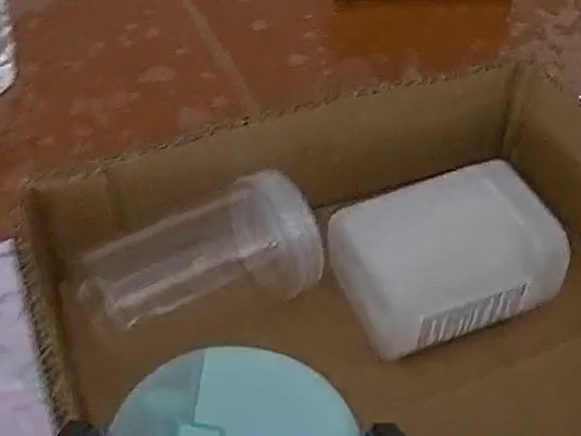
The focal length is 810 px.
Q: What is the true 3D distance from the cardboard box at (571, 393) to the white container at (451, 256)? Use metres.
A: 0.077 m
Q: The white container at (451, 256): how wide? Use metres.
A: 0.065 m
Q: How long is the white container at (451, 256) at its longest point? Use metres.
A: 0.094 m
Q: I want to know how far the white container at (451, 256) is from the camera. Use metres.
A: 0.311 m
